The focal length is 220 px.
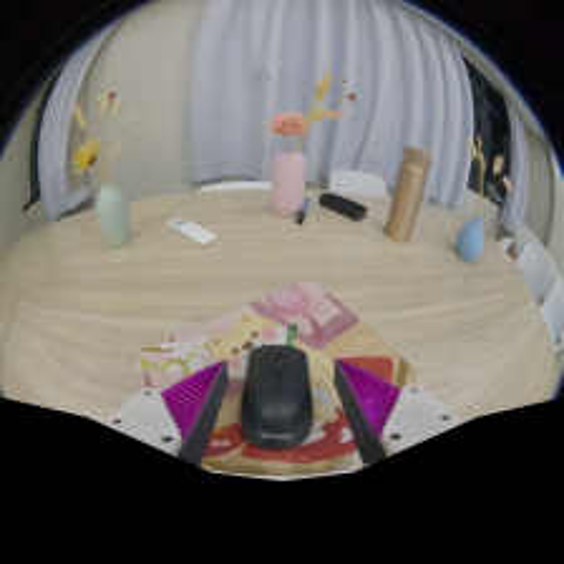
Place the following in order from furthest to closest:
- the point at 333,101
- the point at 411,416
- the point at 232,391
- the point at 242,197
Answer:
the point at 333,101, the point at 242,197, the point at 232,391, the point at 411,416

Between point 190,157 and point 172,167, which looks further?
point 172,167

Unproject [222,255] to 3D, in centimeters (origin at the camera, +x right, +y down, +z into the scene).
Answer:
(-9.9, -4.3, 35.6)

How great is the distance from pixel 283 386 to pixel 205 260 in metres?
0.248

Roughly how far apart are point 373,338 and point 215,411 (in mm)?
200

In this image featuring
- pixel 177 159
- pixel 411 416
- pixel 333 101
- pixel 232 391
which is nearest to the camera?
pixel 411 416

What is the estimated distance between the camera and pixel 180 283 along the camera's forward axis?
0.297 m

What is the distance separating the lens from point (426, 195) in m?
1.026

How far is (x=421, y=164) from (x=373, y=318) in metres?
0.319

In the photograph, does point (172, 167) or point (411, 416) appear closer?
point (411, 416)

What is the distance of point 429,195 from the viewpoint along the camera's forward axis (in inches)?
40.31

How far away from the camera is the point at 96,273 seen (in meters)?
0.298

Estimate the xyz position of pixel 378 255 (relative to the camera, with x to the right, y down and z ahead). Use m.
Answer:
(0.184, -0.049, 0.390)

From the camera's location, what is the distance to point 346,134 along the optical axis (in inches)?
32.33

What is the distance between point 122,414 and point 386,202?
81.0 centimetres

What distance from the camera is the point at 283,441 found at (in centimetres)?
13.4

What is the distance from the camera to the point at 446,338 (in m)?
0.243

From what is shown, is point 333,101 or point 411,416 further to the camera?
point 333,101

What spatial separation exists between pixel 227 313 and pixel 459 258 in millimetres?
561

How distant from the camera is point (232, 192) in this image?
23.73 inches

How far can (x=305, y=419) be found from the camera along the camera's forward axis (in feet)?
0.484

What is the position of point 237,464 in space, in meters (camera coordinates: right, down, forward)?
(-0.037, 0.153, 0.131)

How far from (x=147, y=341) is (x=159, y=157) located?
3.347 ft
